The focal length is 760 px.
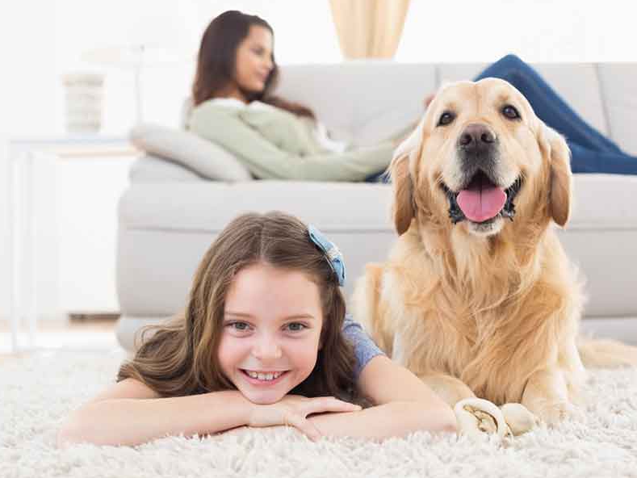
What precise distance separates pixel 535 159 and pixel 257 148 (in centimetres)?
143

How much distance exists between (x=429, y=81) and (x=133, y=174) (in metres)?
1.54

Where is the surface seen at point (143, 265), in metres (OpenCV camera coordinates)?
(-0.57, 0.09, 2.47)

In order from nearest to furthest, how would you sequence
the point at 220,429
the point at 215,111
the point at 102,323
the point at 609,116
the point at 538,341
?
the point at 220,429
the point at 538,341
the point at 215,111
the point at 609,116
the point at 102,323

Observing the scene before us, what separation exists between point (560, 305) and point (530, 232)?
0.56ft

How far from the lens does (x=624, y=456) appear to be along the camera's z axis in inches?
44.9

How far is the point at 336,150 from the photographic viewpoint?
324cm

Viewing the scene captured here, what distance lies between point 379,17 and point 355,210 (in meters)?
2.86

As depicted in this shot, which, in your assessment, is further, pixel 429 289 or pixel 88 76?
pixel 88 76

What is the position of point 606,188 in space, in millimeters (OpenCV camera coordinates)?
(953, -167, 2497)

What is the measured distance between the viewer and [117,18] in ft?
16.0

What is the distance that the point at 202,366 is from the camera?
1389 millimetres

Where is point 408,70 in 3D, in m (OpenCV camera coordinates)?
(0.43, -0.79, 3.57)

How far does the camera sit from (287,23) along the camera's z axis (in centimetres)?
512

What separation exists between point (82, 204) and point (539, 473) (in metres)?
4.03

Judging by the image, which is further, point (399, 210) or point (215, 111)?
point (215, 111)

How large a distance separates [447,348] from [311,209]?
0.94m

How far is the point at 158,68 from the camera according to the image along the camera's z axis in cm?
493

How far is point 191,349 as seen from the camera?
1.44 m

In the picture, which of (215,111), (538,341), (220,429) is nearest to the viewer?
(220,429)

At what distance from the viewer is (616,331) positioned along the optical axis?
97.5 inches

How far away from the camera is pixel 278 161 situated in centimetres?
286
